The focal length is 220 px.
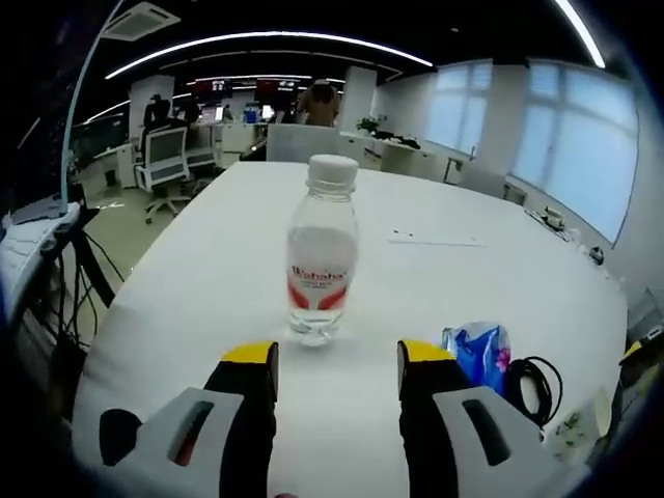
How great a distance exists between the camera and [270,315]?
0.229 meters

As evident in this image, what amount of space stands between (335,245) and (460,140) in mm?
3762

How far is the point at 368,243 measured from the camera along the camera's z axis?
15.48 inches

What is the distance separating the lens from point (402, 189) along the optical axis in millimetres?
747

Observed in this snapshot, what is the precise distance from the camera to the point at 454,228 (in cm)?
52.4

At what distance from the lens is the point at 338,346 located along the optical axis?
210mm

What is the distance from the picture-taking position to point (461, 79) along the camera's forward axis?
99.26 inches

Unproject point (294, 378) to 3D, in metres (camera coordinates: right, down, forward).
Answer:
(-0.041, 0.119, 0.172)

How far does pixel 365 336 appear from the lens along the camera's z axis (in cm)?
22.5

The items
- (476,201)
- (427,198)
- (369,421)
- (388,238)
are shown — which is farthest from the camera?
(476,201)

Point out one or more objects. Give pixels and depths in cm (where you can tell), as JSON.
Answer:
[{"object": "crinkled blue packet", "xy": [480, 353], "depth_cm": 16.9}, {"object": "coiled black cable", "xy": [533, 382]}, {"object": "cup", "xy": [577, 437]}, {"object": "round white desk", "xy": [498, 279], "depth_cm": 35.0}, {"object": "clear plastic bottle", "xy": [322, 259]}]

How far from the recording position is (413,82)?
12.782ft

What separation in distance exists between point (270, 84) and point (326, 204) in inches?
130.23

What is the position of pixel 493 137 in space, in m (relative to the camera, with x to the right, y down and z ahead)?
(2.131, -1.516, 2.184)

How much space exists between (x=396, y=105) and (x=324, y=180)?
6.014 meters

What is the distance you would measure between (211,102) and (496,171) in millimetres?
4188

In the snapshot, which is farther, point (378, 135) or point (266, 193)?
point (378, 135)

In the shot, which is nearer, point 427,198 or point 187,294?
point 187,294
